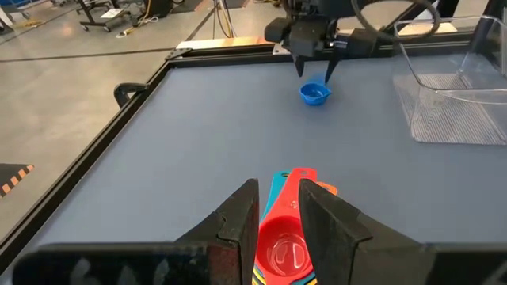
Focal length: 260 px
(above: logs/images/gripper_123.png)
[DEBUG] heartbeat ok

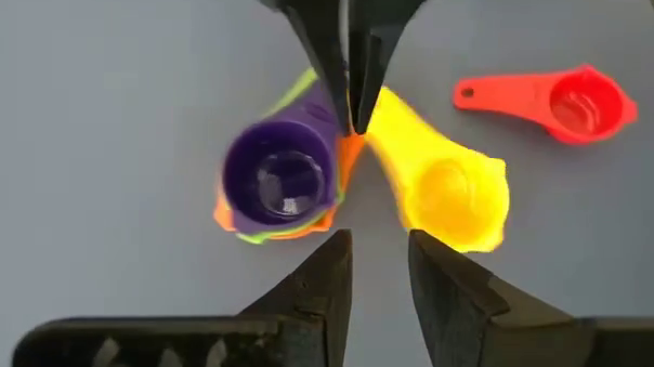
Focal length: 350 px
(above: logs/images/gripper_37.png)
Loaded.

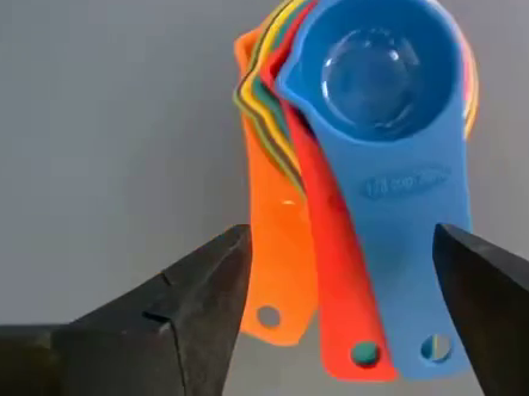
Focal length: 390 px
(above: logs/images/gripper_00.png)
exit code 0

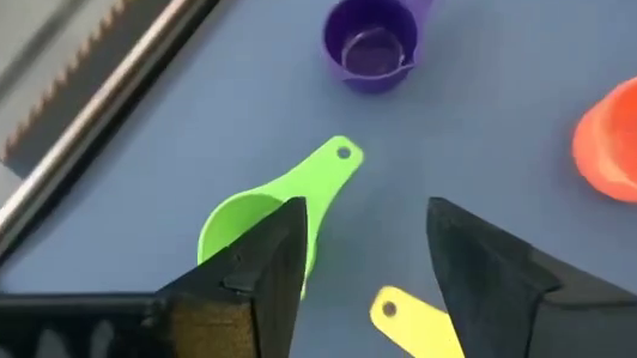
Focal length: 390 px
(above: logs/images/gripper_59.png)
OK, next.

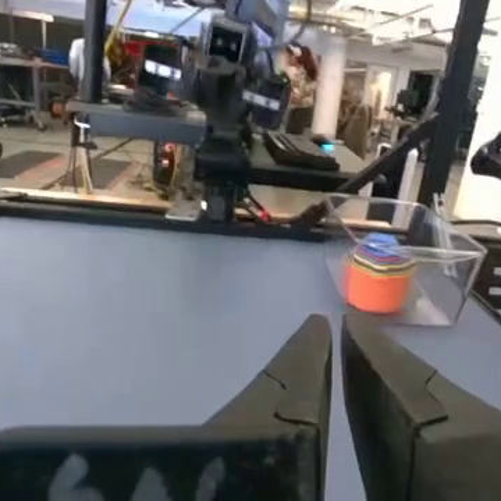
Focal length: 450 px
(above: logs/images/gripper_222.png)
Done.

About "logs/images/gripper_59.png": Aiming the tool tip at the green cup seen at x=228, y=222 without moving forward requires 9.0 cm to the left and 9.9 cm down.
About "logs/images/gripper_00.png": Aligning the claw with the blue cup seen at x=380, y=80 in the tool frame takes 1.0 cm to the right and 4.2 cm up.
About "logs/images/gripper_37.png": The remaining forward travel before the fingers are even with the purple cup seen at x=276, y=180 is 14.3 cm.
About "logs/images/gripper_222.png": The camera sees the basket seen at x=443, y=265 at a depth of 49.5 cm.
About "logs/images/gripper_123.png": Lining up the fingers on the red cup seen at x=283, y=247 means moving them 1.5 cm to the right and 11.3 cm down.
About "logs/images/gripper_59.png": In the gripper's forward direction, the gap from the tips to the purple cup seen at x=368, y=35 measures 25.4 cm.
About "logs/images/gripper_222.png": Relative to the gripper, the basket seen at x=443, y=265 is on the right.
